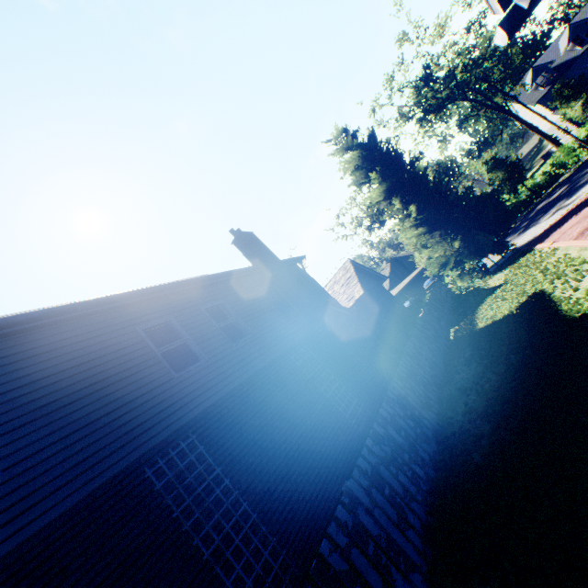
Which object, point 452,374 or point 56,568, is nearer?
point 56,568

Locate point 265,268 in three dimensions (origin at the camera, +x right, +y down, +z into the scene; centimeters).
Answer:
(-120, -105, 1217)

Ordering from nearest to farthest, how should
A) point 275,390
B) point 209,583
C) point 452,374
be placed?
1. point 209,583
2. point 452,374
3. point 275,390

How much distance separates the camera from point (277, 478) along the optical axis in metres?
6.33

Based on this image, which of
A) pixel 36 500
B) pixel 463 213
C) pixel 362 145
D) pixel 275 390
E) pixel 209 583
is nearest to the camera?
pixel 36 500

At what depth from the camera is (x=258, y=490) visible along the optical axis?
5938 millimetres

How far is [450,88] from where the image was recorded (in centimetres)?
3353

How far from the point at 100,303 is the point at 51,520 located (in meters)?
3.94

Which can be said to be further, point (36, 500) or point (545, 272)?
point (545, 272)

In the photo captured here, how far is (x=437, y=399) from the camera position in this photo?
21.0 ft

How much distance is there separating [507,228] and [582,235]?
33.2 feet

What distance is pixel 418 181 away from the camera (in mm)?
18469

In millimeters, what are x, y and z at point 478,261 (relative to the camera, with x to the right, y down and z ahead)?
(11454, -2028, 18281)

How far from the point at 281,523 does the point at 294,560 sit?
599 mm

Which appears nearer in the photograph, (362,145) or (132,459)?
(132,459)

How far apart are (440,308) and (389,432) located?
9268 millimetres

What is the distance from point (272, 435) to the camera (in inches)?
277

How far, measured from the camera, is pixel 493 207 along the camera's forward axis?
17750mm

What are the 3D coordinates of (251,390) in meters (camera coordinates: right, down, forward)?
(-1.11, 2.50, 7.64)

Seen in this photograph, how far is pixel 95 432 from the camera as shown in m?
5.10

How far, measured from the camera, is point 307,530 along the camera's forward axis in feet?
19.4

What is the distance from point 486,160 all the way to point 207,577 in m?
37.1

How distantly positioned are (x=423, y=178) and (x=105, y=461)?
64.1 ft
